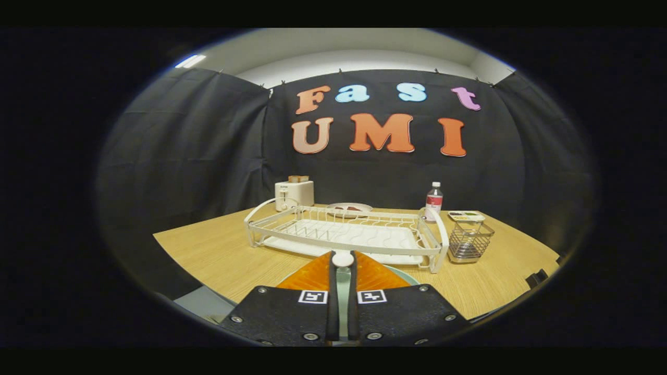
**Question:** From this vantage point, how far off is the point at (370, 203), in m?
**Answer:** About 0.890 metres.

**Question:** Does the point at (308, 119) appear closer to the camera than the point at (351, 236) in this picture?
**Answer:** Nope.

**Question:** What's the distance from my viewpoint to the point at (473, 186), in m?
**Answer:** About 0.672 metres.

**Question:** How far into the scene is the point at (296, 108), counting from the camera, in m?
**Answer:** About 1.017 metres.

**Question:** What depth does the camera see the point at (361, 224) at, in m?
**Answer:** About 0.583 metres.

